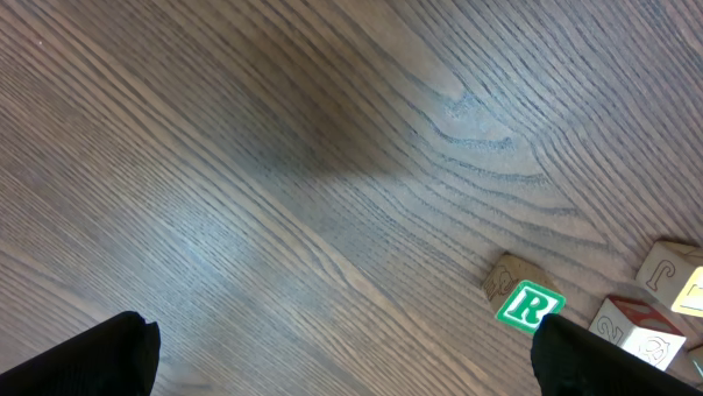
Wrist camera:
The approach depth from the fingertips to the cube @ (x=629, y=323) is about 0.10 m.
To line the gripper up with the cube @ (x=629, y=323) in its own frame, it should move 0.18 m to the right and 0.09 m down.
